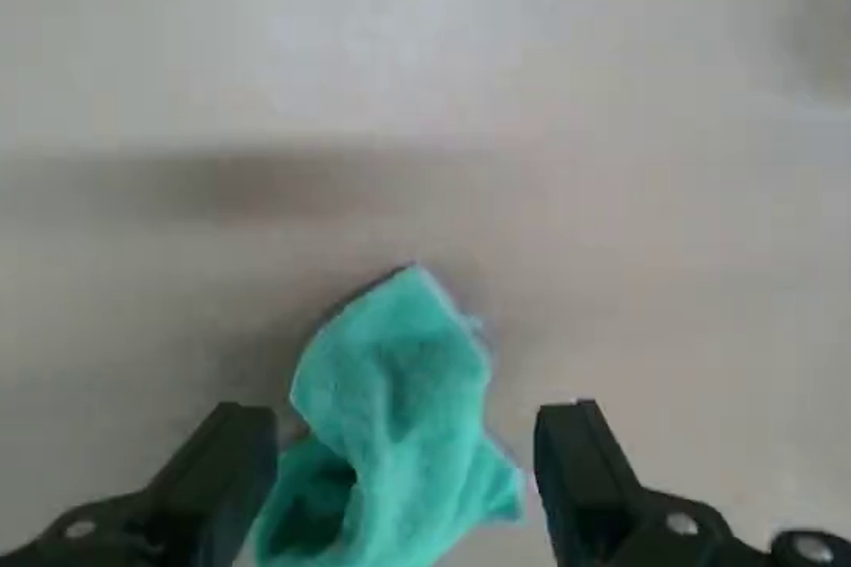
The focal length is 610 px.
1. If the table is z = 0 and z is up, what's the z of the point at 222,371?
Measured up from the table, the point at 222,371 is at 0mm.
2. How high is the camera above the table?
The camera is 247mm above the table.
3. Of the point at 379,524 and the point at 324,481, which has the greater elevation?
Of the point at 379,524 and the point at 324,481, the point at 379,524 is higher.
